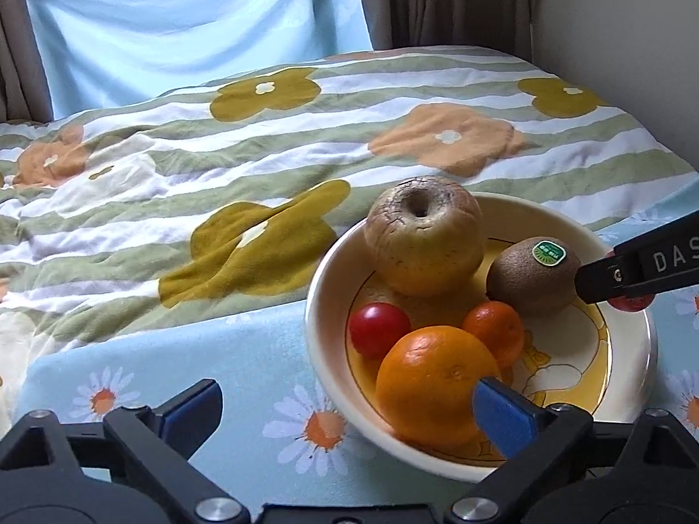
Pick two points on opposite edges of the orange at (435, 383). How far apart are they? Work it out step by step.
Actual size ≈ 5.5 cm
Endpoints: (419, 444), (451, 326)
Size in the image = √((451 − 419)² + (444 − 326)²) = 122 px
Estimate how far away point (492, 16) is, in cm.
118.9
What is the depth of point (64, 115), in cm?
122.9
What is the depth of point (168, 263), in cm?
60.7
